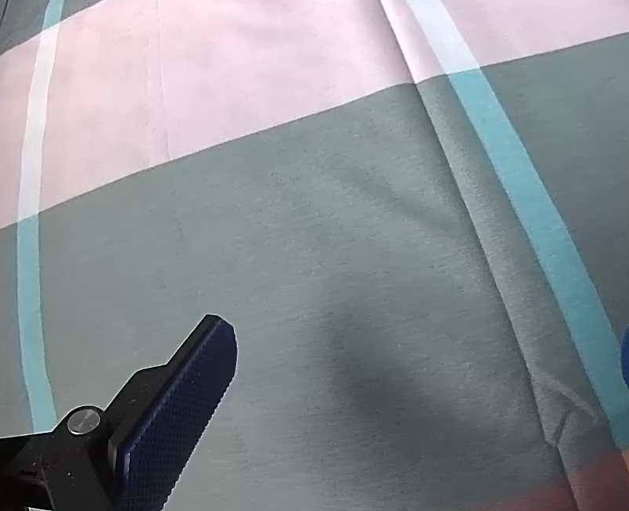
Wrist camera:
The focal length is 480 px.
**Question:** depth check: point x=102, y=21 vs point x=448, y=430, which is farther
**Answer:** Point x=102, y=21.

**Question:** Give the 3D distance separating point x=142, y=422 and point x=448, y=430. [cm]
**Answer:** ~9.7 cm.

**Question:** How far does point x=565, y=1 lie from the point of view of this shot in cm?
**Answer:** ~18.2 cm.

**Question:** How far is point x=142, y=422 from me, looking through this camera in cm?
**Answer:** ~8.2 cm.

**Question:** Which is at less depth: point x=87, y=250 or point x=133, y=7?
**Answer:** Point x=87, y=250.

